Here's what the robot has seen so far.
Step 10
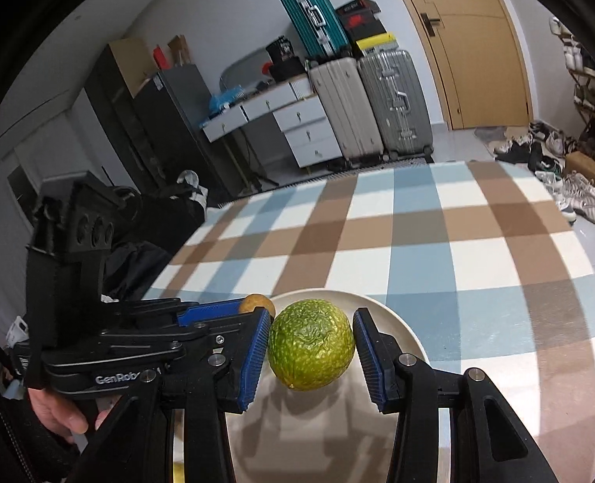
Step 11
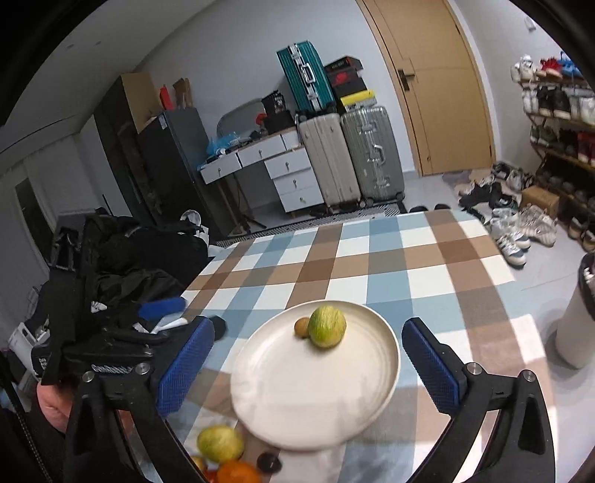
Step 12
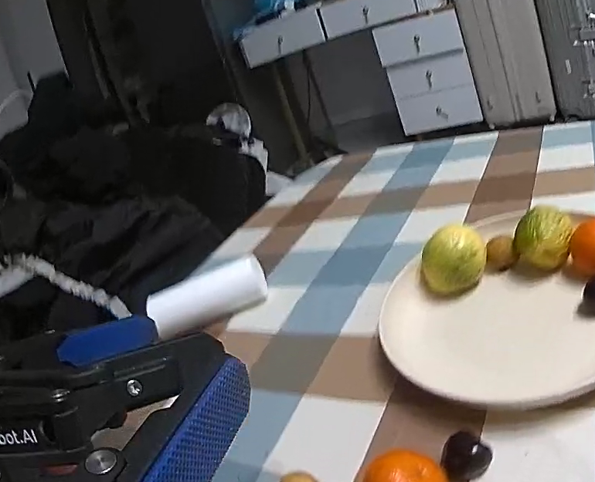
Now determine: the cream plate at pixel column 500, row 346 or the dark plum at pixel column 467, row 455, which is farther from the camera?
the cream plate
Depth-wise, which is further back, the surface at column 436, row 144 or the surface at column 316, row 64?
My answer is the surface at column 316, row 64.
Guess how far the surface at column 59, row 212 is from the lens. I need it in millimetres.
It's about 806 millimeters away.
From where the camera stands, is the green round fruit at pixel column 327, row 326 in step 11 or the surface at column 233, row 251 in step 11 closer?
The green round fruit at pixel column 327, row 326 in step 11 is closer.
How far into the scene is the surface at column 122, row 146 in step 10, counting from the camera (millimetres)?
2121 millimeters.
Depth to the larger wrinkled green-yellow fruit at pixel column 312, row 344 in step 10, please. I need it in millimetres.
The larger wrinkled green-yellow fruit at pixel column 312, row 344 in step 10 sits about 100 millimeters away.
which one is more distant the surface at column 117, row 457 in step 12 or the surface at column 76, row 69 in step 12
The surface at column 76, row 69 in step 12 sits farther back.
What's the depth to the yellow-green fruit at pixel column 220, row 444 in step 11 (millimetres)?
It's roughly 154 millimeters from the lens.
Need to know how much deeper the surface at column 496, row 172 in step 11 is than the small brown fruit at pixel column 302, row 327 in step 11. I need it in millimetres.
Something like 1100 millimeters.
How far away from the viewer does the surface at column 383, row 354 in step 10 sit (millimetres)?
The camera is 79 millimeters from the surface at column 383, row 354 in step 10.
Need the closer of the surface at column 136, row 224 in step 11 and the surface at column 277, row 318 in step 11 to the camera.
The surface at column 277, row 318 in step 11, I think.
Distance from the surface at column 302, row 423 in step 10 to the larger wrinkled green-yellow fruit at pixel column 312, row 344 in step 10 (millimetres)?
96 millimeters or so.
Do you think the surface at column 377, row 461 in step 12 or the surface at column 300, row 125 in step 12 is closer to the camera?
The nearer one is the surface at column 377, row 461 in step 12.
